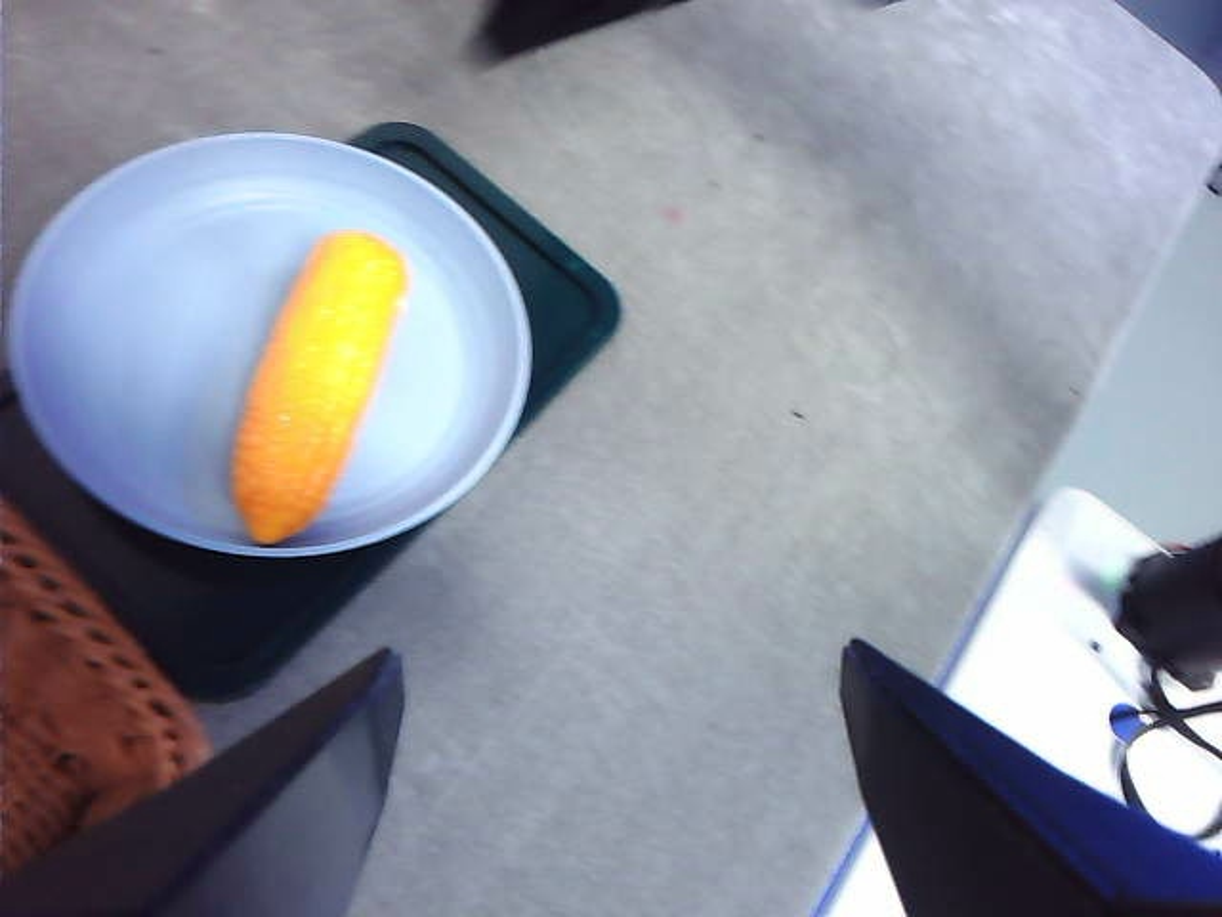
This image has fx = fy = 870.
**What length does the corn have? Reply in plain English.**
Around 144 millimeters long.

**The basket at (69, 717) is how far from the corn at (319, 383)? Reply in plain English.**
Around 146 millimeters, point to point.

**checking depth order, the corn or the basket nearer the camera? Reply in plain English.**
The basket is nearer.

